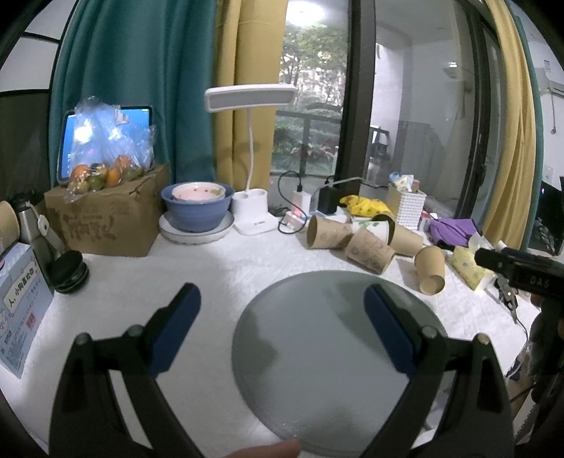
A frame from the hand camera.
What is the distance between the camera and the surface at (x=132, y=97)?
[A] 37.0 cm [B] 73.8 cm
A
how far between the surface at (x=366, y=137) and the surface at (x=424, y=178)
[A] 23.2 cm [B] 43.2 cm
B
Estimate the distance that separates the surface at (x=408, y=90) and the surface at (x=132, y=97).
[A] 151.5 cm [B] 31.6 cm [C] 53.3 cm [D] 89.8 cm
D
